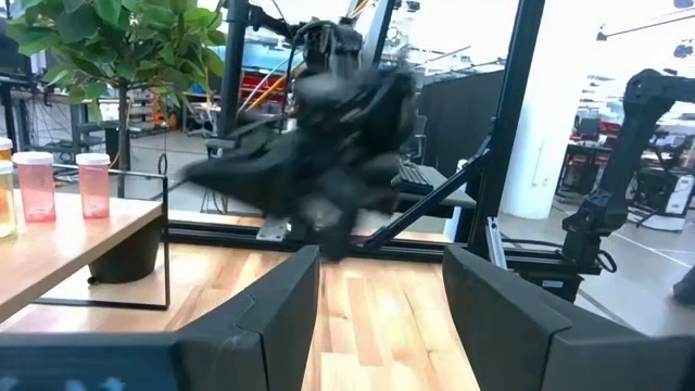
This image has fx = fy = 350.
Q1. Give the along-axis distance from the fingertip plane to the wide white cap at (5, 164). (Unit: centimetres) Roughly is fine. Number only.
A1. 17

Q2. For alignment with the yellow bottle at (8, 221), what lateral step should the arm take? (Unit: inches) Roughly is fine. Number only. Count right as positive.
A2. -12

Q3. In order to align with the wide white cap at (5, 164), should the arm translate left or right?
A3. left

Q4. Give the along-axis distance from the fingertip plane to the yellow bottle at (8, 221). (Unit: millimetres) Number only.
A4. 169

